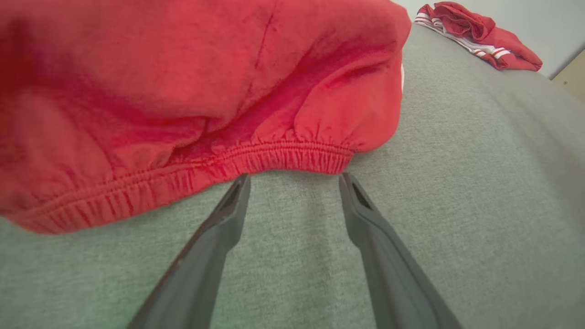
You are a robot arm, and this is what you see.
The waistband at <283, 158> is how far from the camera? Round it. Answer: 12 centimeters
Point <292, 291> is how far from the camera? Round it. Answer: 9 centimeters
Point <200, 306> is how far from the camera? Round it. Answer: 6 centimeters
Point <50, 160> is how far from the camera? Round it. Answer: 8 centimeters
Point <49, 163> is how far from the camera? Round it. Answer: 8 centimeters
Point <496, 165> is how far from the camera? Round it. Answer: 17 centimeters
